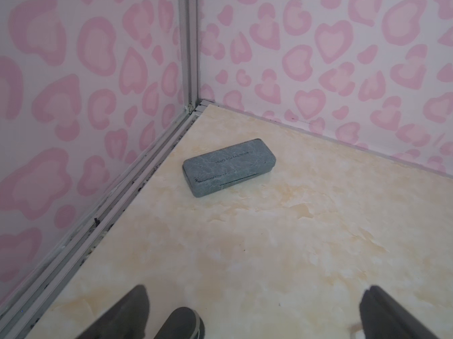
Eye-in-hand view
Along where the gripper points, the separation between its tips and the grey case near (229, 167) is 286 millimetres.
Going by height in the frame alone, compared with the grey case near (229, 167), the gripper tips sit lower.
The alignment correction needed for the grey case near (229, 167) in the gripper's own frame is 40 millimetres to the left and 82 millimetres down.
